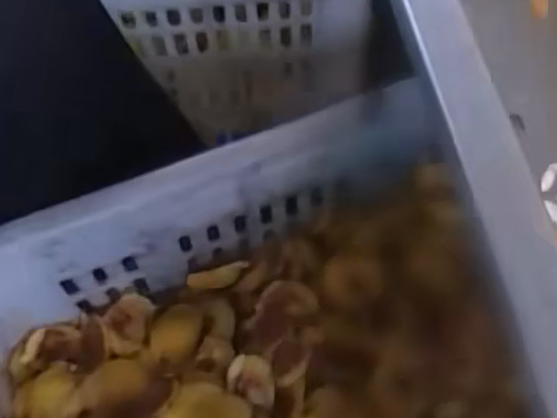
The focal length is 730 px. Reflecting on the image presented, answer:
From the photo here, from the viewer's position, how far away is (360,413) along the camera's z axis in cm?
44.7

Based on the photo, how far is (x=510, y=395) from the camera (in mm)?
440

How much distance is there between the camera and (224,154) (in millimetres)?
424

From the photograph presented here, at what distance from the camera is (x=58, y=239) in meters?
0.41

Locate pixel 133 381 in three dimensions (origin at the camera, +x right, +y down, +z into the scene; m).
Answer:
(-0.084, 0.101, 0.469)

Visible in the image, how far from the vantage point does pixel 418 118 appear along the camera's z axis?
0.42 metres

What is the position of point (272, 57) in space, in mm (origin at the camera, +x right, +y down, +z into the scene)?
(-5, -127, 599)

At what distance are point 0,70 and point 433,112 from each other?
8.90 inches

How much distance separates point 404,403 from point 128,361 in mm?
170

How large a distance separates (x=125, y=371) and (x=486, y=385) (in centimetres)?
21.8

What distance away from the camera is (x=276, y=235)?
1.632 feet

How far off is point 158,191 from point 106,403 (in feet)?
0.45

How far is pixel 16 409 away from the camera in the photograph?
0.48 m

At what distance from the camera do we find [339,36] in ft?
1.85

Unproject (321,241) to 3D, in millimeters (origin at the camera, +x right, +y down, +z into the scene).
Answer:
(30, 21, 497)

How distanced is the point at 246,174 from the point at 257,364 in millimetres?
111

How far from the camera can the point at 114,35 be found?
1.319 feet

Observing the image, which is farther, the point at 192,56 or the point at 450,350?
the point at 192,56

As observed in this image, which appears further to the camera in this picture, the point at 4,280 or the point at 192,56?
the point at 192,56

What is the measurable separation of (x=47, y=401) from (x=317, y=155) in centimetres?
20.9
